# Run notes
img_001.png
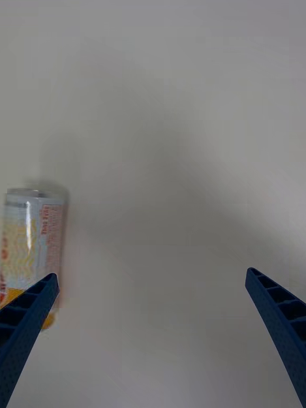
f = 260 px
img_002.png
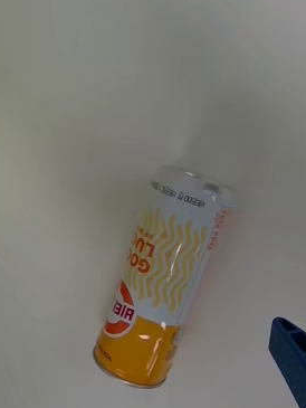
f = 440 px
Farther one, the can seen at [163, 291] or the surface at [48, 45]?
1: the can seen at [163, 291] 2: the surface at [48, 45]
2
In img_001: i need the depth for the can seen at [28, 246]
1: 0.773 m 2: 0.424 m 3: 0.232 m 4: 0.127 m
3
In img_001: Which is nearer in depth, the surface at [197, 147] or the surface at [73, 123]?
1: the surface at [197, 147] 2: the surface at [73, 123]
1
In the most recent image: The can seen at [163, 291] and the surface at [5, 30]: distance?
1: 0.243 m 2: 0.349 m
1
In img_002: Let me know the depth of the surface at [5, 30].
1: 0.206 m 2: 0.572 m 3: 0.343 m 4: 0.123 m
3
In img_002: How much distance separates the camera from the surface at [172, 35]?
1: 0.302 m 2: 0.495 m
1
